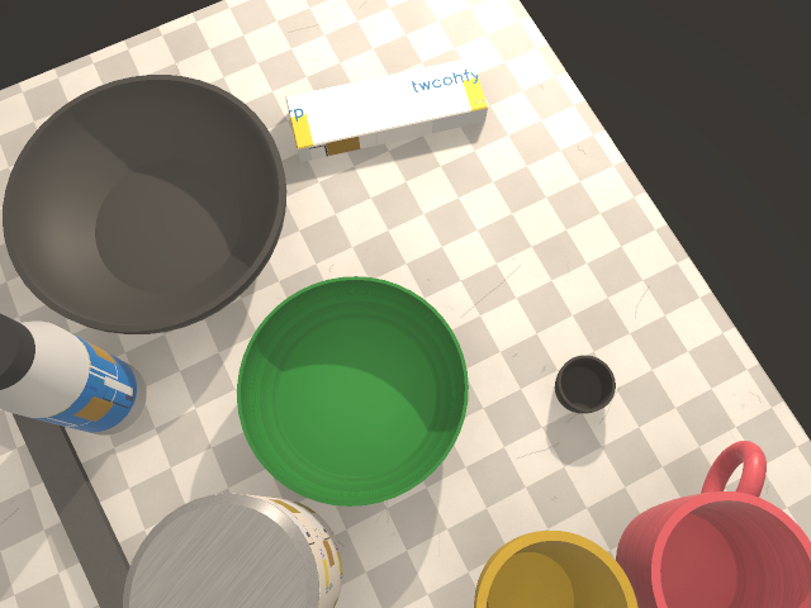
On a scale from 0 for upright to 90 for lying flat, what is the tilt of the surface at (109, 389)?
0 degrees

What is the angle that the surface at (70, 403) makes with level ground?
90 degrees

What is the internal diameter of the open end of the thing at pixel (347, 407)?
0.114 m

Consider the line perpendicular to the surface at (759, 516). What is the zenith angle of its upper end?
88 degrees

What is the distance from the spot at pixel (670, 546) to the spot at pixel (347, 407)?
0.184 m

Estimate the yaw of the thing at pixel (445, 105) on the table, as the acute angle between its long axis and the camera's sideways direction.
14 degrees

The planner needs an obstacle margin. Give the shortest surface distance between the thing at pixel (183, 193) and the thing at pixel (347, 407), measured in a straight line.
0.020 m

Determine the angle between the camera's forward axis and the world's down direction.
17 degrees

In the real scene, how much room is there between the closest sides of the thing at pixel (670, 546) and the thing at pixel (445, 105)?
0.234 m

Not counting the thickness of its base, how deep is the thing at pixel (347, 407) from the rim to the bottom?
0.030 m

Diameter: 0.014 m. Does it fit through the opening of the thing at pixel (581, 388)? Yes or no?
Yes

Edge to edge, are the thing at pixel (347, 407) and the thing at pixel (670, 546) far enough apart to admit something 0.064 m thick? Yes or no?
Yes

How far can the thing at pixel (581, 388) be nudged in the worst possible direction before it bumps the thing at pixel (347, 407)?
0.052 m

